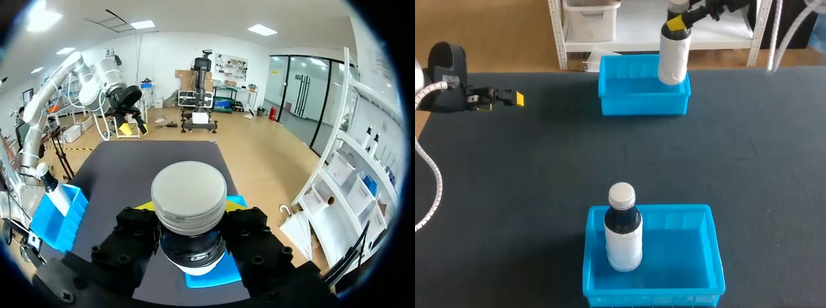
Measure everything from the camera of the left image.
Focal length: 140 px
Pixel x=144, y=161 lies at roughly 559 mm from the camera.
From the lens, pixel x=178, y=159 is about 599 mm away.
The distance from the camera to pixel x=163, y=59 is 3339 mm.
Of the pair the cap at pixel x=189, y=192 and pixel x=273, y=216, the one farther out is pixel x=273, y=216.
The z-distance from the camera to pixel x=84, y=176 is 417 mm.
